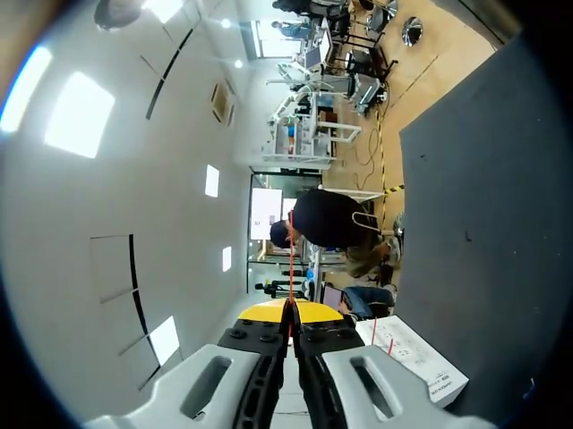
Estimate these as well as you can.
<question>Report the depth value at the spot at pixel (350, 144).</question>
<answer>Approx. 3.05 m</answer>
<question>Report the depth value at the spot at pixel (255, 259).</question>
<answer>Approx. 5.96 m</answer>
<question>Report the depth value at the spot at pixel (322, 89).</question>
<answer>Approx. 2.11 m</answer>
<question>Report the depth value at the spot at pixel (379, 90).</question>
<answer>Approx. 1.66 m</answer>
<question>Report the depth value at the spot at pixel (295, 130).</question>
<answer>Approx. 4.24 m</answer>
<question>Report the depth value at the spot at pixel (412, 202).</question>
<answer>Approx. 0.36 m</answer>
